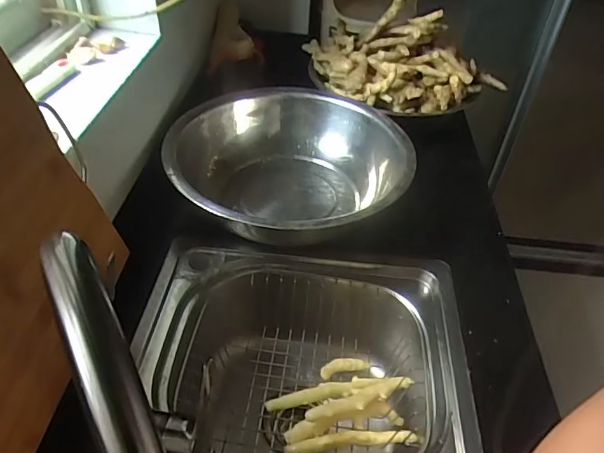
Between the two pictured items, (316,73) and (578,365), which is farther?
(578,365)

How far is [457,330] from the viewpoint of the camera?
65.1cm

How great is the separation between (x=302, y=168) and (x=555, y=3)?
2.897 ft

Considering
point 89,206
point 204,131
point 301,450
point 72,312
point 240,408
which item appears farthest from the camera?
point 204,131

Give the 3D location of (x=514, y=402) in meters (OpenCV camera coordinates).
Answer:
(0.240, 0.199, 0.566)

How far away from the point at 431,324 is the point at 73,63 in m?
0.598

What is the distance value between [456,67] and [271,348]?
0.600 meters

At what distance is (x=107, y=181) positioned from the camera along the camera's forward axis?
93.3 centimetres

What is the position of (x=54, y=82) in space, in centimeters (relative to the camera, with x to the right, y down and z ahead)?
(-31.9, -18.6, 64.8)

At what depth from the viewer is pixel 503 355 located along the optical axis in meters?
0.617

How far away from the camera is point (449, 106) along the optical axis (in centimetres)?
91.7

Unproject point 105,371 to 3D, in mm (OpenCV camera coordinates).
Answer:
(-80, 59, 204)

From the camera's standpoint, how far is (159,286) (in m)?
0.689

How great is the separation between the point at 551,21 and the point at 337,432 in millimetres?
1225

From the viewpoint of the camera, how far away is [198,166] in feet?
2.700

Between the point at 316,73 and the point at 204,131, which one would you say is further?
the point at 316,73

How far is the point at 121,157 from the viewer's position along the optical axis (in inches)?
36.13

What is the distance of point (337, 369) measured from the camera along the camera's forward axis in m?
0.713

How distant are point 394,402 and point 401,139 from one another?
0.397 meters

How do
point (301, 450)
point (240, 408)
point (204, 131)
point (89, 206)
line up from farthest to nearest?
point (204, 131), point (240, 408), point (301, 450), point (89, 206)

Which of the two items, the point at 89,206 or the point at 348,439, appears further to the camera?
the point at 348,439

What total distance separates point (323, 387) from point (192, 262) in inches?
10.13

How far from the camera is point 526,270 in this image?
1819 millimetres
